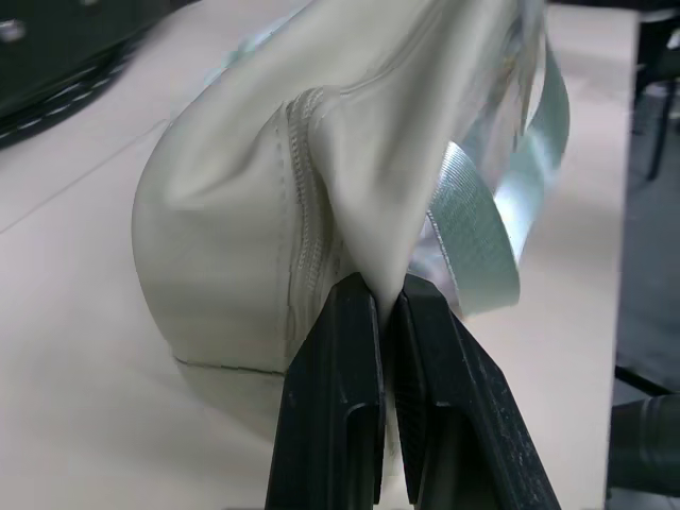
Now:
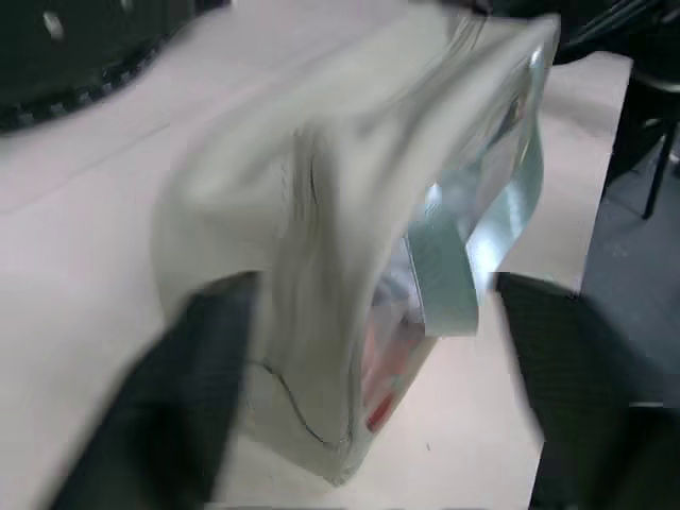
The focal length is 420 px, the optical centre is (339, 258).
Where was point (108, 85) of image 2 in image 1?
[83, 97]
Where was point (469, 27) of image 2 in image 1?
out of view
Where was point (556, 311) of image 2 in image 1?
on the gripper
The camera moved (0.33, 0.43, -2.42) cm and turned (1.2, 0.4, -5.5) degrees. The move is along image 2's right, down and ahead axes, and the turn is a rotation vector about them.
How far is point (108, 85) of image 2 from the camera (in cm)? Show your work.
Match in image 1: (83, 97)
Lens distortion: small
Corrected for the turn = (83, 97) rotated by (-1.2, -0.4, 5.5) degrees = (97, 83)
Shift in x = 97 - 108 = -11 px
Pixels from centre = 97 - 339 = -242 px
Depth = (focal length * move right - pixels from centre * move ahead) / shift = (420 * 0.33 - (-242) * (-2.42)) / (-11) = (138.6 - 585.64) / (-11) = -447.04 / (-11) = 40.6 cm
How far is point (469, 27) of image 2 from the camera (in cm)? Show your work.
Match in image 1: out of view, so can't triangulate
Depth by eye ~ 18.9 cm
